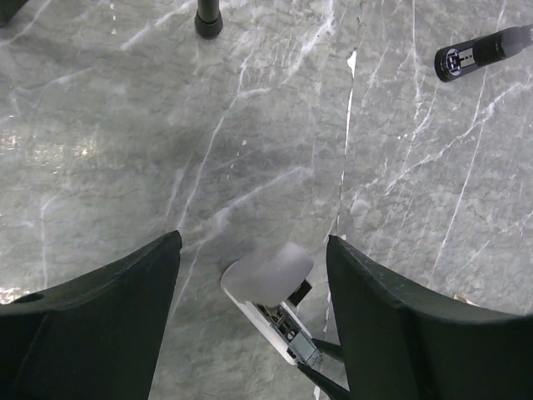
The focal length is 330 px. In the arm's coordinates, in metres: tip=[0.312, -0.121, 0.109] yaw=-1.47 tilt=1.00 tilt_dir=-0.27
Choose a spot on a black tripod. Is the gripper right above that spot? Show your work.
Black tripod: pixel (208, 20)
Going straight down, the gripper lands at: (191, 227)
Offset right in the picture ≈ 0.000 m
Offset up in the picture ≈ 0.135 m
Picture right, in the arm's axes = (cos(yaw), sin(yaw)) = (cos(-1.47), sin(-1.47)) = (0.101, -0.995)
Picture up, in the arm's axes = (-sin(yaw), cos(yaw)) = (0.995, 0.101)
Move = offset right × picture right + offset up × picture up = 0.000 × (0.101, -0.995) + 0.135 × (0.995, 0.101) = (0.134, 0.014) m
New position = tip + move = (0.312, -0.121) + (0.134, 0.014) = (0.446, -0.107) m
Length of the move = √(0.134² + 0.014²) = 0.135 m
Lined up (within 0.02 m)? 0.135 ≥ 0.02, so no
